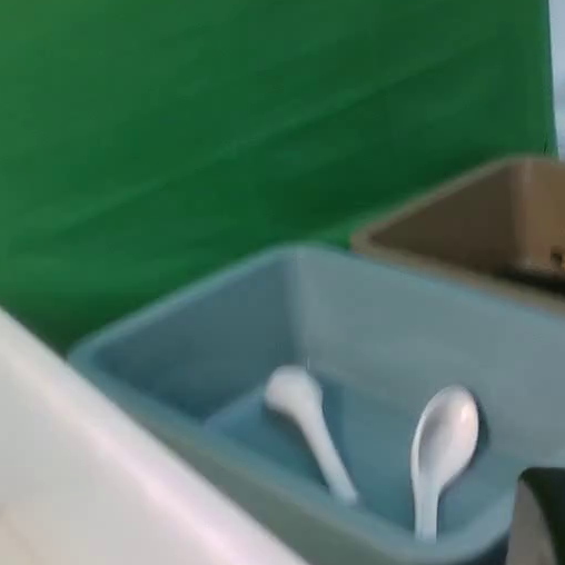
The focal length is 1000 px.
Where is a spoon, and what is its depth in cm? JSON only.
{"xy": [447, 430], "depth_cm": 64.1}
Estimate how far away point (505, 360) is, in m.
0.639
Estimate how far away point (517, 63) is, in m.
0.857
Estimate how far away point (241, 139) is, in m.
0.712
